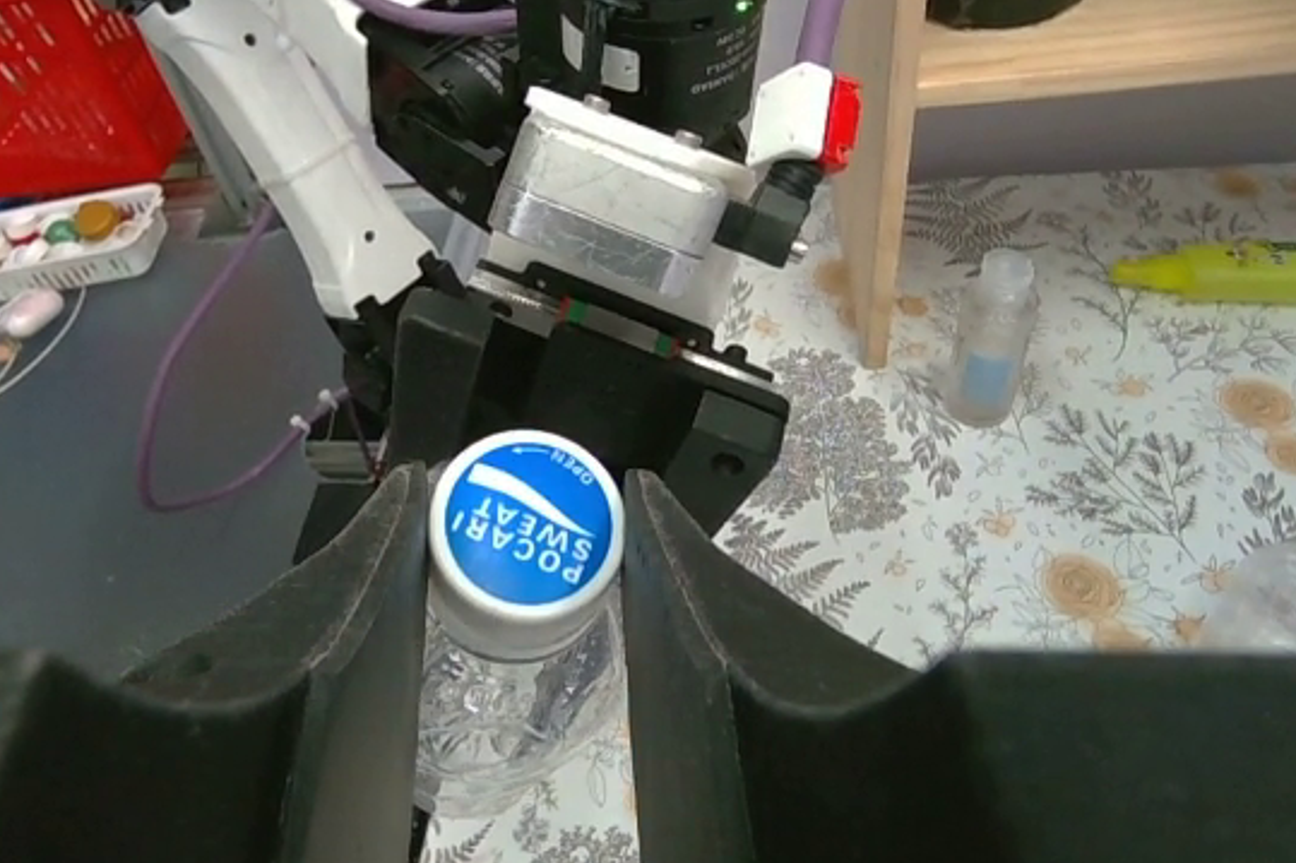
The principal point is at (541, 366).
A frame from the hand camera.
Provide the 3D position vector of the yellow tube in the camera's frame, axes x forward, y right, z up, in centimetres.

(61.0, 44.4, 6.1)

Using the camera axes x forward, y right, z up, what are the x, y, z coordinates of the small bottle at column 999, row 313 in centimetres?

(53.0, 25.8, 3.0)

